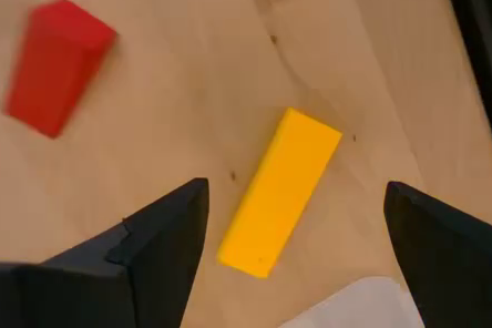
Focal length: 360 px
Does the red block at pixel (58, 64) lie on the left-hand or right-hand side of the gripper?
left
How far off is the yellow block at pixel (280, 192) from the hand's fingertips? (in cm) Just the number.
8.6
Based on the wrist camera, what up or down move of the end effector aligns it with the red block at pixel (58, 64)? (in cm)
2.8 up
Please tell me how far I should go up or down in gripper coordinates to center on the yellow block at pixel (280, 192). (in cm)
4.2 down
